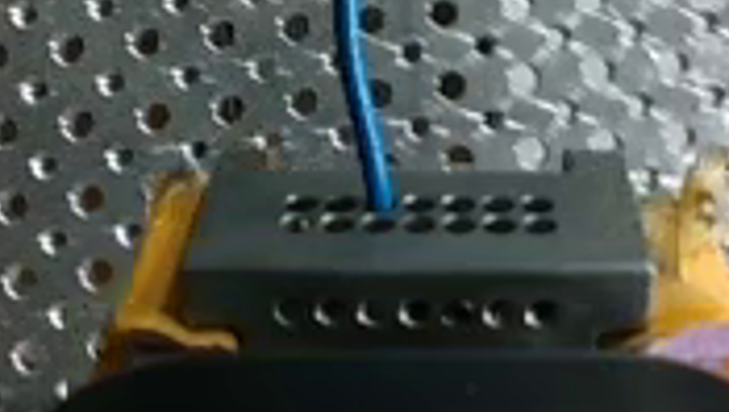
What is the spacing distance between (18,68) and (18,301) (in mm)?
62

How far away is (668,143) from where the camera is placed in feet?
1.091

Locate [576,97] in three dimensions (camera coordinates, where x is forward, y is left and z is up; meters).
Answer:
(0.330, -0.057, 0.029)

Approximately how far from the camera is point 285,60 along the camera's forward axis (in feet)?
1.090

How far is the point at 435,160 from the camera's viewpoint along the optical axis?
334 millimetres

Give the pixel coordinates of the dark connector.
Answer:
[406, 272]

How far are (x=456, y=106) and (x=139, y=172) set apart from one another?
8.6 centimetres

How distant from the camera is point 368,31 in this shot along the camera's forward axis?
0.334m

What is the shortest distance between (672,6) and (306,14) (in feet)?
0.321

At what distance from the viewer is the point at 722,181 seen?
1.086 feet

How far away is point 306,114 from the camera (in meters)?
0.335

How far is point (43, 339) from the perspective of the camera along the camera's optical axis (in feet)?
1.114

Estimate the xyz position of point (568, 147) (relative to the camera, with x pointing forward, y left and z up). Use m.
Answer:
(0.333, -0.055, 0.016)

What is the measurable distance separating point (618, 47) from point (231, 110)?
4.15 inches

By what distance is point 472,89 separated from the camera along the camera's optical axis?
0.331 metres
